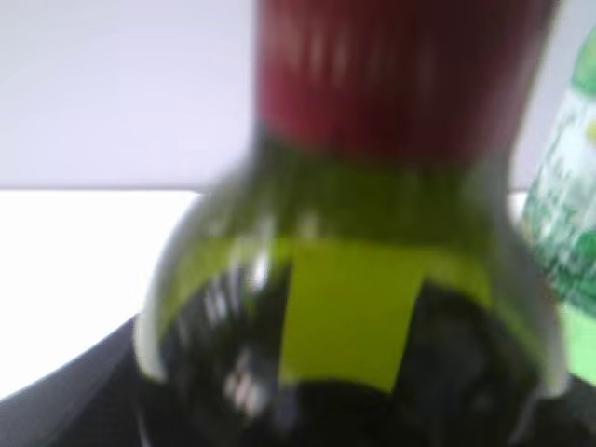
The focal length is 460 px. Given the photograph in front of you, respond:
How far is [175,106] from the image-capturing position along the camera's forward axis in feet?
1.16

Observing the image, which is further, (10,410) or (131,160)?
(131,160)

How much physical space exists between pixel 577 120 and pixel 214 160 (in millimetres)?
278

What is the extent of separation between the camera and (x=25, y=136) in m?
0.35

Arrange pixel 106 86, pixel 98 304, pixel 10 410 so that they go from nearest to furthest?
pixel 10 410
pixel 98 304
pixel 106 86

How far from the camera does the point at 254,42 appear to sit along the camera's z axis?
13.19 inches

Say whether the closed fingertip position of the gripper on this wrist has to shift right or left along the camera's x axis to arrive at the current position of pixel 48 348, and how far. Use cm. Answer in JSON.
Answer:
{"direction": "left", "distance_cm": 12.7}

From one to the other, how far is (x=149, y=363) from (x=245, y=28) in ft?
0.92

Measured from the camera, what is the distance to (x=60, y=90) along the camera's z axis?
336 mm

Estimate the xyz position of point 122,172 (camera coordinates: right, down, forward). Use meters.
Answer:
(-0.148, -0.030, 0.379)

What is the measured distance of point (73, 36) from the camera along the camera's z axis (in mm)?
314

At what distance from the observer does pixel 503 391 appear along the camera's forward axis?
8.7 cm

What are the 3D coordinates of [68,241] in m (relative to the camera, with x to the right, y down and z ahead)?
(-0.151, 0.021, 0.300)

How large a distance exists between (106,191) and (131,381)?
29.5 centimetres

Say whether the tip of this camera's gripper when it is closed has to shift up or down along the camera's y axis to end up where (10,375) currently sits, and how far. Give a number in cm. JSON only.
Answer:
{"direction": "down", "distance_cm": 4.5}

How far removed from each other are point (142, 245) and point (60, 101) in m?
0.13

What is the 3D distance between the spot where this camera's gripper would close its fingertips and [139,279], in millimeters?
184

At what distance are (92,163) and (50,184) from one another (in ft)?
0.11

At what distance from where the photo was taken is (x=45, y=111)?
343 mm

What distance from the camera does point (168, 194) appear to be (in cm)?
36.1

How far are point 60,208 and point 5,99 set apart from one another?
8.9cm

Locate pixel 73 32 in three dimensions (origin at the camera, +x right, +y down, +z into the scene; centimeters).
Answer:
(-15.5, -12.0, 31.3)

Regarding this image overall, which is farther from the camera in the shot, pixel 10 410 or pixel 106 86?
pixel 106 86

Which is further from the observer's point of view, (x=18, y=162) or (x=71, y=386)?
(x=18, y=162)

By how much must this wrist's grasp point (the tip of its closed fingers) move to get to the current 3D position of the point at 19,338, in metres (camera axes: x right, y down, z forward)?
(-0.144, 0.033, 0.112)

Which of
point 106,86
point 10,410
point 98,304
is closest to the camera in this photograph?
point 10,410

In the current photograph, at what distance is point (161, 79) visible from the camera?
1.111ft
